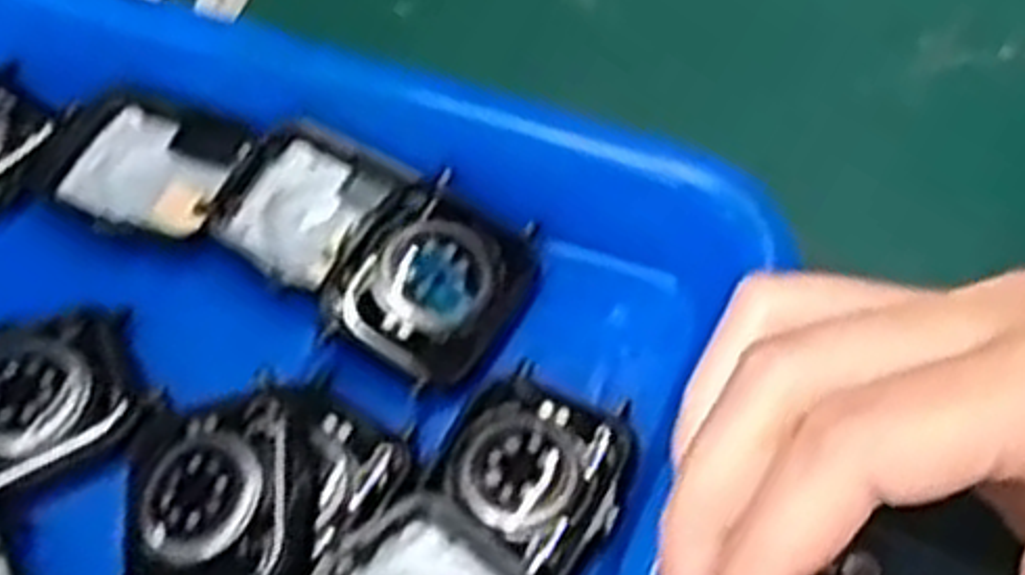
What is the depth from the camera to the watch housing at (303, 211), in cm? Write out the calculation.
Opposite edges: (362, 151), (271, 284)
True size across the line of sight ≈ 3.5 cm
Apparent size = √((362 − 271)² + (284 − 151)²) = 161 px
Focal length ≈ 1500 px
Depth = focal length × true size / apparent size = 1500 × 3.5 / 161 = 32.6 cm
